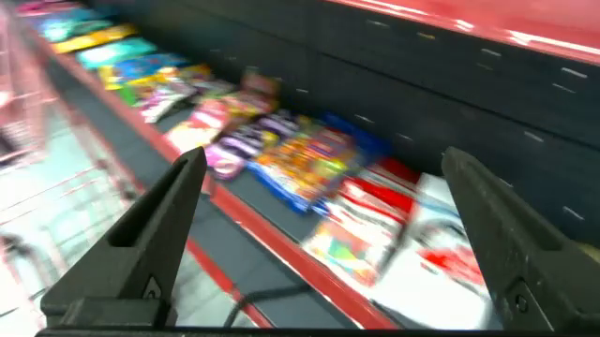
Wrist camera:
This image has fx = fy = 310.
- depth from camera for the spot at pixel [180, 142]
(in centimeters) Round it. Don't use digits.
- sixty-nine centimetres
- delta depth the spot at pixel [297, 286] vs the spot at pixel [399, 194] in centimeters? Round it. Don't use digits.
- thirty-five centimetres
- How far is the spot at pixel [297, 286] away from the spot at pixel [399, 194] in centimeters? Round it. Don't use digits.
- forty-eight centimetres
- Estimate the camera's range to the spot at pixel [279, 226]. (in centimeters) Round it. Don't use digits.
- fifty-three centimetres
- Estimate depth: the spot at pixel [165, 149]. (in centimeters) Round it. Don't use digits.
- seventy-one centimetres
